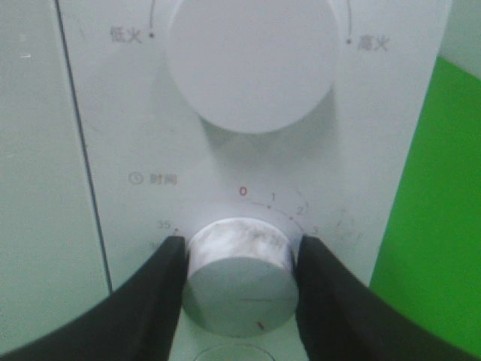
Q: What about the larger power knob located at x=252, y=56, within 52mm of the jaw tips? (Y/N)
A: N
